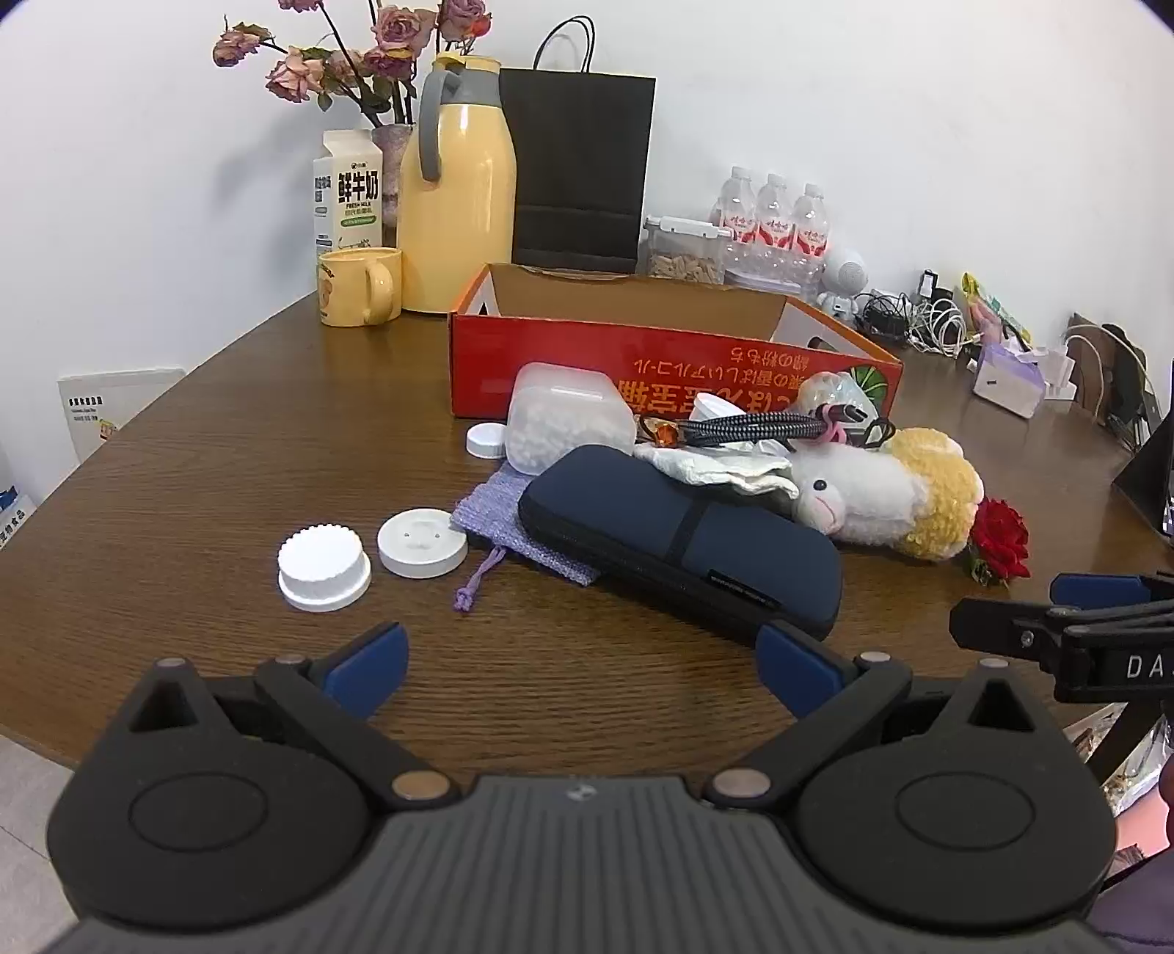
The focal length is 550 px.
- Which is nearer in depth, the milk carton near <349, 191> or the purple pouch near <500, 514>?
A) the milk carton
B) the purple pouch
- B)
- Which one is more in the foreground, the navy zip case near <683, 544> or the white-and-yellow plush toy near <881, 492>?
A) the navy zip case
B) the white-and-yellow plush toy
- A)
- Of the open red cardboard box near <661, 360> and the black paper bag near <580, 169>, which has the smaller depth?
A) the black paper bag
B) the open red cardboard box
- B)
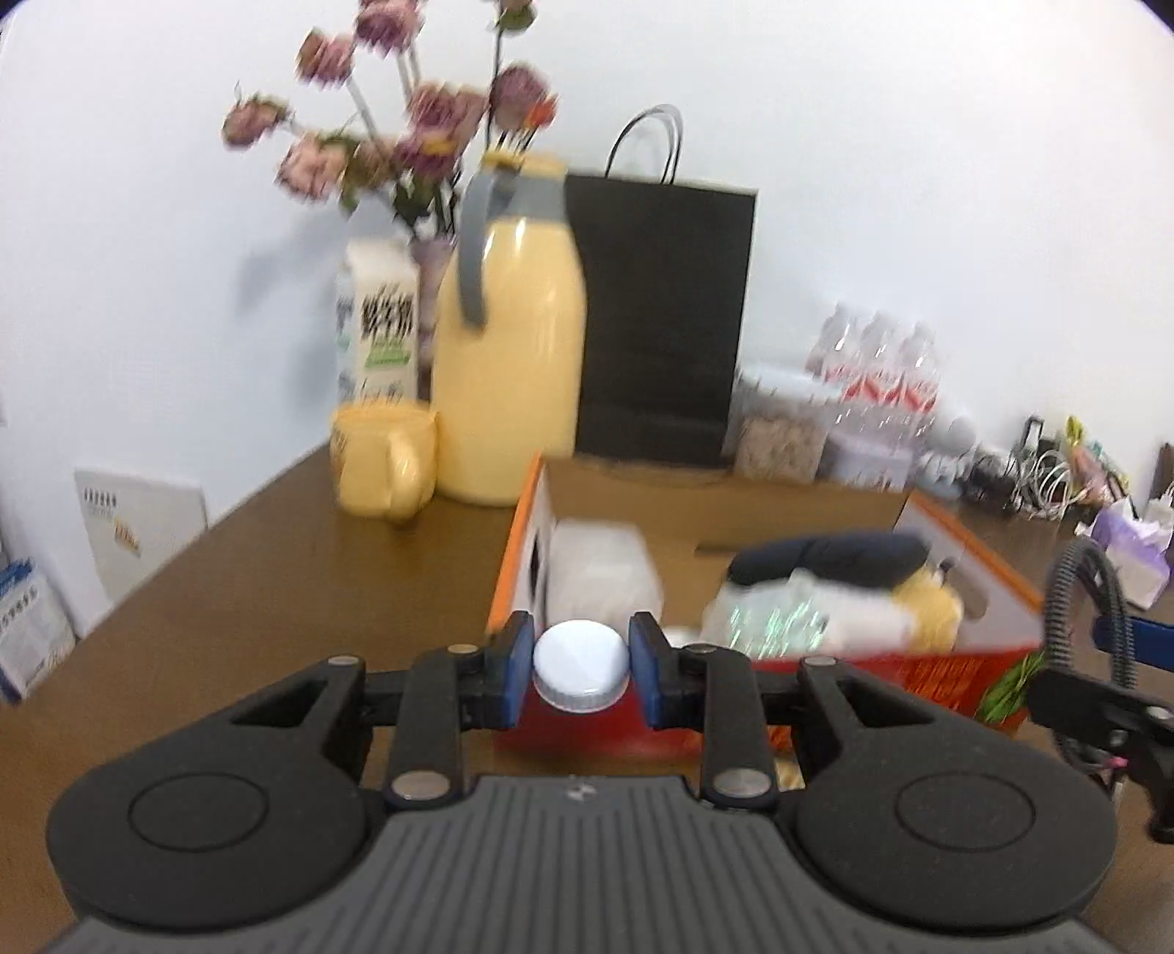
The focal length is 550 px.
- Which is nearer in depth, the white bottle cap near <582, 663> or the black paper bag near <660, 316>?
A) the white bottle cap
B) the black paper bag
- A)
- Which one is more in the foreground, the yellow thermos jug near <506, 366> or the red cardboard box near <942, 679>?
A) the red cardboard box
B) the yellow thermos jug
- A)
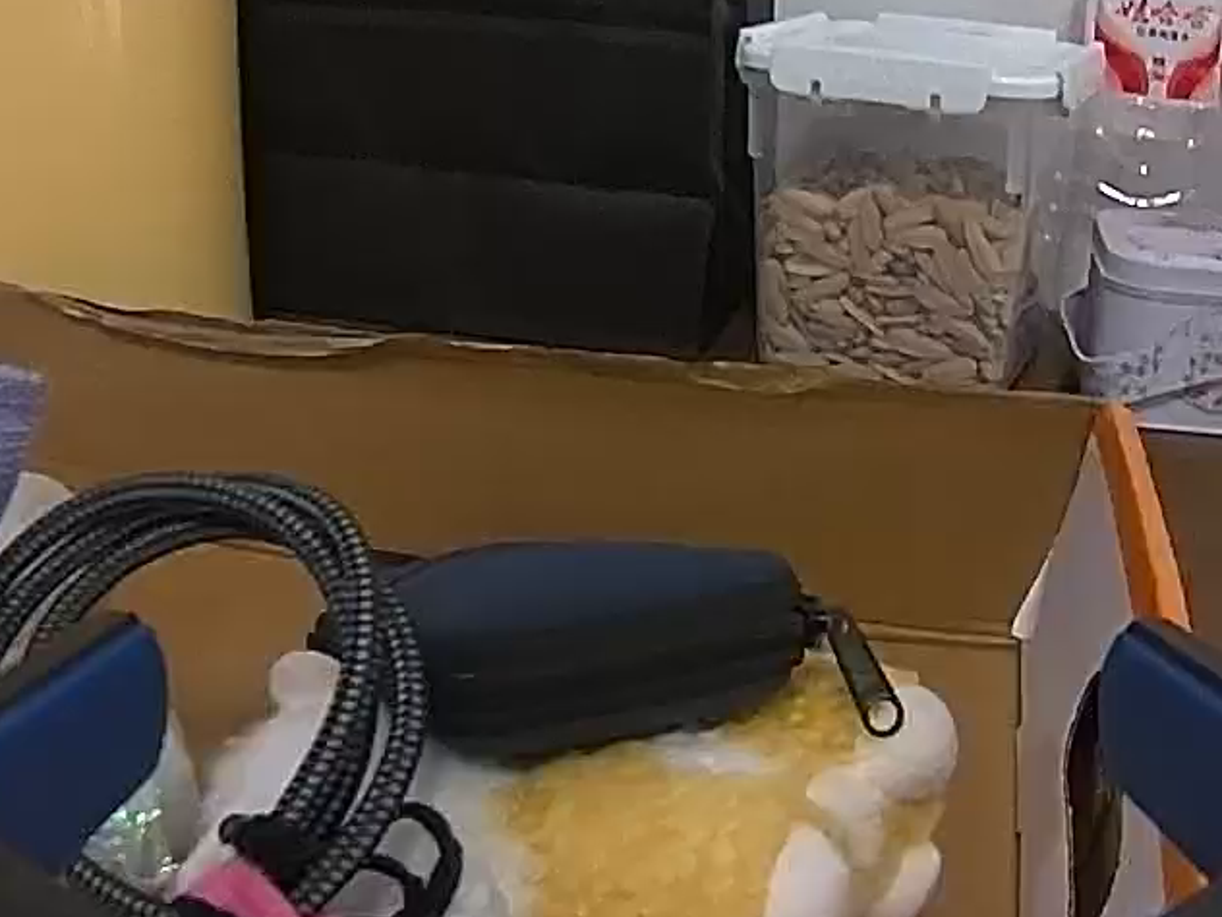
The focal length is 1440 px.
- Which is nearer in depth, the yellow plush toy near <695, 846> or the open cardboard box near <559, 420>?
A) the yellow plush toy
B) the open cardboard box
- A)
